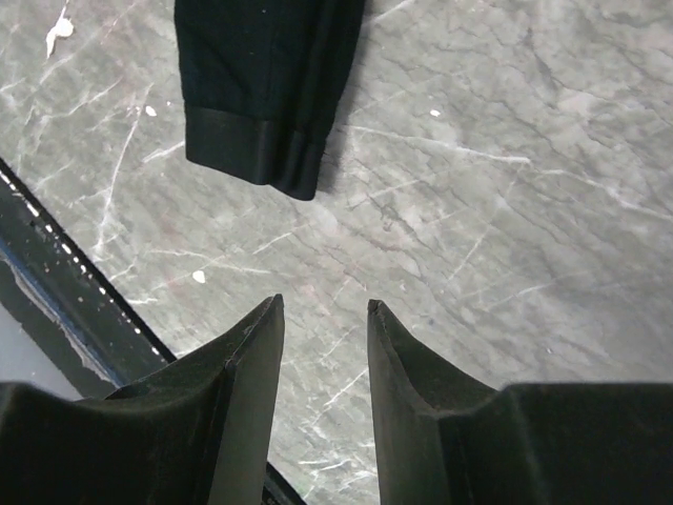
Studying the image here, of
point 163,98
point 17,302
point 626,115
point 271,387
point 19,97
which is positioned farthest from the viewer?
point 17,302

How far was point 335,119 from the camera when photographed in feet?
0.749

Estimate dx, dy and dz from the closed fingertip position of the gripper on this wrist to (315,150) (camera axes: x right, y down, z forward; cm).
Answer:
(-0.5, -6.7, 7.0)

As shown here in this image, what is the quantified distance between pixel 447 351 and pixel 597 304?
0.077 m

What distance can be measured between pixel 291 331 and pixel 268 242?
2.28 inches

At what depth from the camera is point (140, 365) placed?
355 millimetres

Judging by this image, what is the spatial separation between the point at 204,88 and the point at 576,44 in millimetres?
167

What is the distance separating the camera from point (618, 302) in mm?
201

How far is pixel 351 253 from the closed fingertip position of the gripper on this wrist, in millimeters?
102

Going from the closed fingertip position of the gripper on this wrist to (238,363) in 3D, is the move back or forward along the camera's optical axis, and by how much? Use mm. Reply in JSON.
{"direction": "back", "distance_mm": 61}

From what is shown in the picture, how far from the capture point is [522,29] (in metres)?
0.184

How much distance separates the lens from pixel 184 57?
0.225m

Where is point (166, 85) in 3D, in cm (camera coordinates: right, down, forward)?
(-9.9, -9.7, 26.4)

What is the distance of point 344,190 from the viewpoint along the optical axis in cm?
23.9

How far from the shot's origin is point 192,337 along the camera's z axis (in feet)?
1.057

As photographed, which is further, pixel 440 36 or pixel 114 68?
pixel 114 68

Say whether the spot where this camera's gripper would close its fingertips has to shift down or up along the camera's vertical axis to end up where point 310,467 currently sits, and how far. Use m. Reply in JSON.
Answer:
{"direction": "down", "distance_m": 0.131}

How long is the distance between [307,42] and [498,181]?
0.104m

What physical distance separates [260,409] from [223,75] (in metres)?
0.170

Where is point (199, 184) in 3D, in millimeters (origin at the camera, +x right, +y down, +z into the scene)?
(-83, -41, 277)

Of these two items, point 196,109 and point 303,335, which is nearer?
point 196,109

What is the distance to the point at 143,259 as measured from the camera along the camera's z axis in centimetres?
31.8

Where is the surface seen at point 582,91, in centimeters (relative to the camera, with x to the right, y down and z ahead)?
(9.9, -6.5, 18.2)

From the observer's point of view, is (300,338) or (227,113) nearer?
(227,113)

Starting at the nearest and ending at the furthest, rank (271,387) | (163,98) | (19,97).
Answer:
(271,387) < (163,98) < (19,97)

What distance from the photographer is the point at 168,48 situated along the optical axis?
0.256m

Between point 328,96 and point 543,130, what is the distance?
9.6 centimetres
